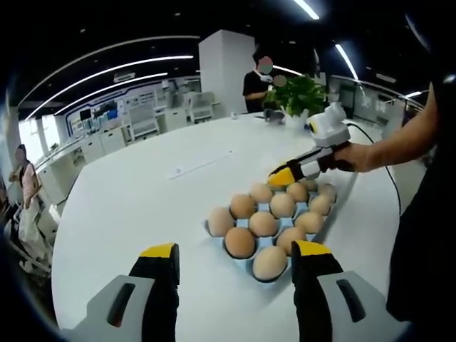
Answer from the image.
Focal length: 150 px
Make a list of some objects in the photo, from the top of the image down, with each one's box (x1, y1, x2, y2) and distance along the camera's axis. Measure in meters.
1. green potted plant: [264, 76, 325, 129]; 0.647 m
2. brown egg: [286, 182, 309, 202]; 0.250 m
3. brown egg: [249, 183, 273, 203]; 0.263 m
4. brown egg: [318, 184, 336, 202]; 0.255 m
5. blue egg carton: [203, 192, 318, 289]; 0.163 m
6. brown egg: [270, 193, 296, 218]; 0.228 m
7. brown egg: [230, 194, 255, 219]; 0.239 m
8. brown egg: [309, 195, 331, 216]; 0.221 m
9. brown egg: [208, 207, 234, 237]; 0.217 m
10. brown egg: [249, 211, 279, 237]; 0.201 m
11. brown egg: [294, 212, 323, 234]; 0.191 m
12. brown egg: [276, 227, 306, 256]; 0.177 m
13. brown egg: [224, 227, 256, 259]; 0.182 m
14. brown egg: [253, 246, 287, 281]; 0.149 m

